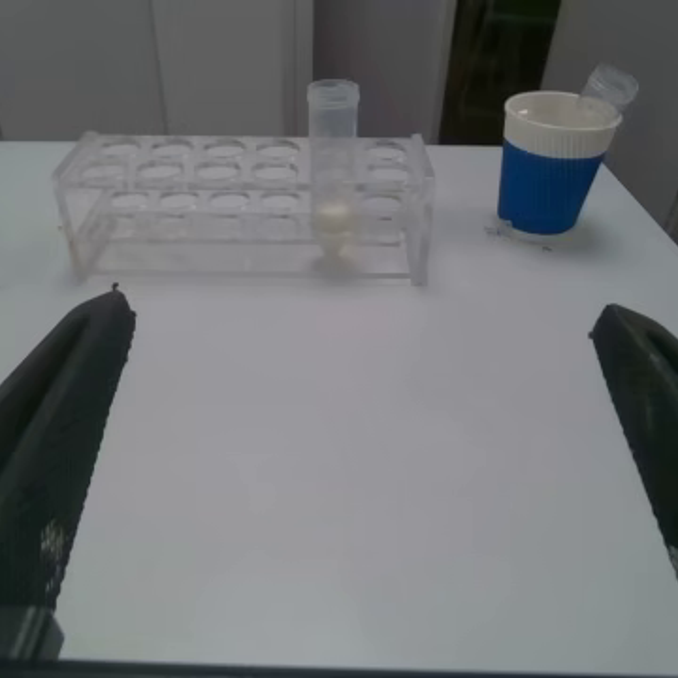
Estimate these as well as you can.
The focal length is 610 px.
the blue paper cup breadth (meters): 0.063
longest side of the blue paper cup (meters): 0.102
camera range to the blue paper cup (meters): 0.393
